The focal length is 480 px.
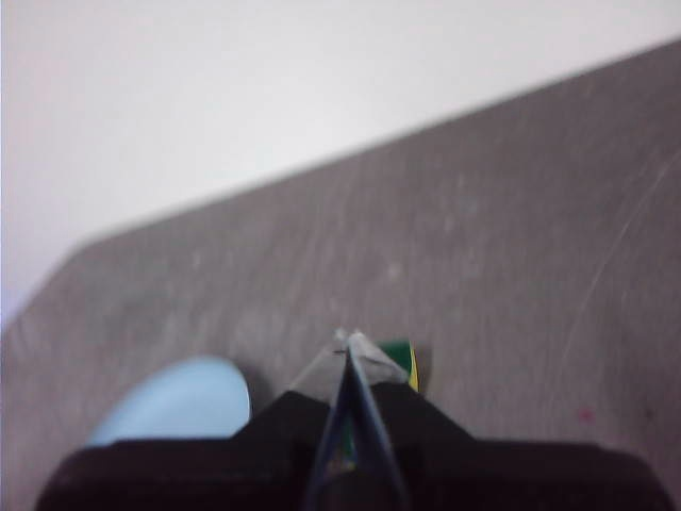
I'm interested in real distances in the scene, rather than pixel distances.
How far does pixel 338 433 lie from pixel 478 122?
64.7 centimetres

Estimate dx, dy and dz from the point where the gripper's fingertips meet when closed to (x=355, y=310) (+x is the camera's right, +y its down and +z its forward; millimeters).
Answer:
(7, 33, 367)

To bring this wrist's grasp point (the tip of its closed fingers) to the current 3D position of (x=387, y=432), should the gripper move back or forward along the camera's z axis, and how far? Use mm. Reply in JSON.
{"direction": "back", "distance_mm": 52}

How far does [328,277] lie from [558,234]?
0.252 m

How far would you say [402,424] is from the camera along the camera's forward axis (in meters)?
0.084

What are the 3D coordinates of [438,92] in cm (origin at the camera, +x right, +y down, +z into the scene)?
(13.4, -24.2, 71.9)

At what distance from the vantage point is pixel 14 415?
2.088 ft

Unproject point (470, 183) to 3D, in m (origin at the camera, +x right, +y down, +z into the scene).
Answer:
(0.147, -0.085, 0.577)

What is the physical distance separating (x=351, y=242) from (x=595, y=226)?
271 mm

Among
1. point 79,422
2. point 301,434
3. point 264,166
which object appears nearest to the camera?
point 301,434

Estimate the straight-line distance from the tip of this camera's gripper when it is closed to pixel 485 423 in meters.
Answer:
0.258

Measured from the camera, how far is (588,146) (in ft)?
1.748

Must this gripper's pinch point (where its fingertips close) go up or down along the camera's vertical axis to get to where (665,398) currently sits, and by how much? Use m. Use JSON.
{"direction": "down", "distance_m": 0.067}

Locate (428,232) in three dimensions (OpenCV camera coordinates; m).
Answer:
(0.090, -0.024, 0.544)

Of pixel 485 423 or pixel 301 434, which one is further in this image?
pixel 485 423

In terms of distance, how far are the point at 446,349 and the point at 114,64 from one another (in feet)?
2.259

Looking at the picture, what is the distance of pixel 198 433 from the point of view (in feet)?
1.505

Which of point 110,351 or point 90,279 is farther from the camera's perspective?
point 90,279

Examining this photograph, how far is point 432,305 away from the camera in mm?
458

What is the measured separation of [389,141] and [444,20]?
18.8 centimetres

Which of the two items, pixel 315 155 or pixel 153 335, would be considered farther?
pixel 315 155

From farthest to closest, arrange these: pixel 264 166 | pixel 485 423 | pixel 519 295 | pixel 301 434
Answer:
pixel 264 166, pixel 519 295, pixel 485 423, pixel 301 434

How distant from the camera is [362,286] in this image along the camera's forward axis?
20.67 inches

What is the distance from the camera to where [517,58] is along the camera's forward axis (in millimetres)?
672

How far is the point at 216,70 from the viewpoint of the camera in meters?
0.745

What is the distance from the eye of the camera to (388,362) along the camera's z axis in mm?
115

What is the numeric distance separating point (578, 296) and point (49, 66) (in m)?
0.846
